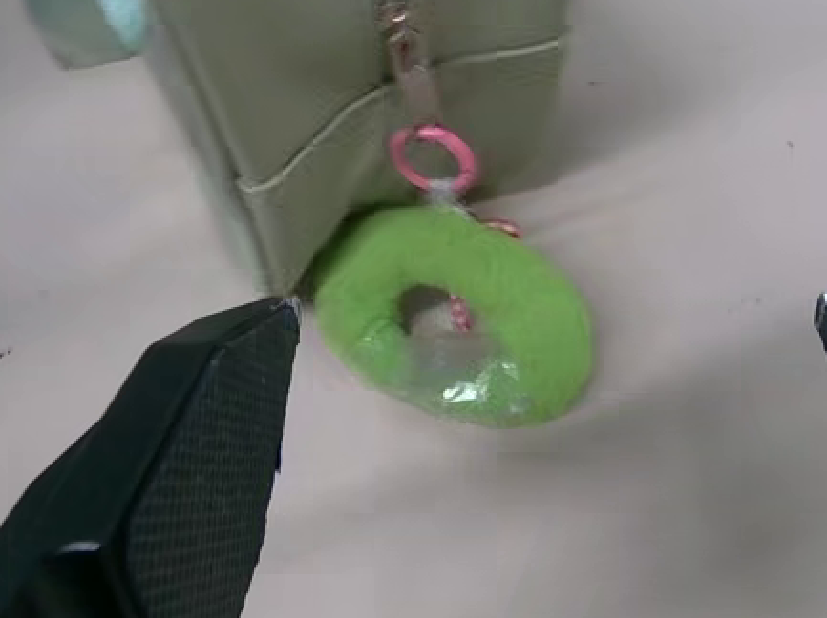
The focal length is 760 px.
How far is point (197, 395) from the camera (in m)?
0.069
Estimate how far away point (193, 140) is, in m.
0.165
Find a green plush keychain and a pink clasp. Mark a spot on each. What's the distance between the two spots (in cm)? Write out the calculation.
Green plush keychain: pixel (510, 361), depth ≈ 18.9 cm
Pink clasp: pixel (426, 134), depth ≈ 19.0 cm
Difference across the image ≈ 6.1 cm
Depth difference = 19.0 − 18.9 = 0.1 cm
Total distance = √(difference across the image² + depth difference²) = √(6.1² + 0.1²) = 6.1 cm
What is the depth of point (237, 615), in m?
0.076
